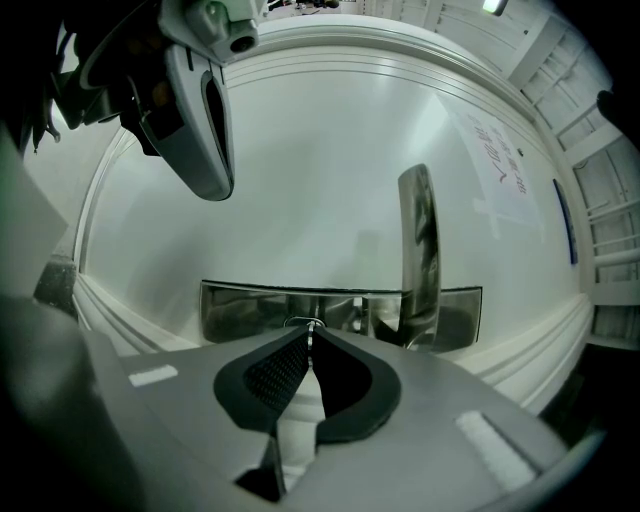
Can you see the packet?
no

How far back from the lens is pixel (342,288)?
14.4 centimeters

